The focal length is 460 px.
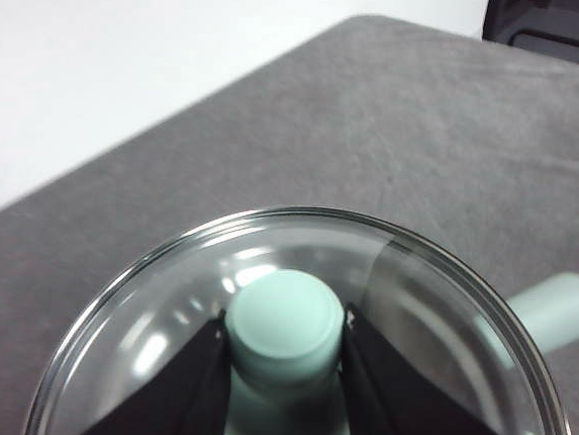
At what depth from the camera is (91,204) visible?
471mm

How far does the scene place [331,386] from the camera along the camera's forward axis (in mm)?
114

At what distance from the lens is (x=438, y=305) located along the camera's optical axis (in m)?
0.17

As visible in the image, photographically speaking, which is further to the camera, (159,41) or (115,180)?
(159,41)

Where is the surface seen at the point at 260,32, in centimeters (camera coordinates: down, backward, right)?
(-26.4, -65.5, -4.2)

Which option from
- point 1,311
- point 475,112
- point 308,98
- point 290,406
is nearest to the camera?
point 290,406

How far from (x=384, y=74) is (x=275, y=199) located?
302 millimetres

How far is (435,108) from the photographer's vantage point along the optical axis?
583 millimetres

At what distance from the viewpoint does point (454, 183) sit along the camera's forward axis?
1.558 ft

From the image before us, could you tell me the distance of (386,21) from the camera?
78.8 centimetres

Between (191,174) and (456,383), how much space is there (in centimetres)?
39.4

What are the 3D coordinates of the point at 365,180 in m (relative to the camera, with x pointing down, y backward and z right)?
(-0.039, -0.485, 0.080)

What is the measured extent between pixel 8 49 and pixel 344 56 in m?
0.45

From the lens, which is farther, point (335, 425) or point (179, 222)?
point (179, 222)

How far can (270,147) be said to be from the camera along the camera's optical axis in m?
0.54

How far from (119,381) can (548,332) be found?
0.19 meters

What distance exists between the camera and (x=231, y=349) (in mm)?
104

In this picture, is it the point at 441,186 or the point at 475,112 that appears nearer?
the point at 441,186

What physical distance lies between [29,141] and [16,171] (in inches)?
1.36

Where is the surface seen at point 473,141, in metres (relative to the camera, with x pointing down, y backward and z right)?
(-0.087, -0.527, 0.210)

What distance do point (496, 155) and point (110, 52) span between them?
0.43 metres

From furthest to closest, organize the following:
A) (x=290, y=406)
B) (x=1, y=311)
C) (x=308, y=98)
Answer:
1. (x=308, y=98)
2. (x=1, y=311)
3. (x=290, y=406)

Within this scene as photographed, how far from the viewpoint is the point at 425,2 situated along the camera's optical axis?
1.00 metres
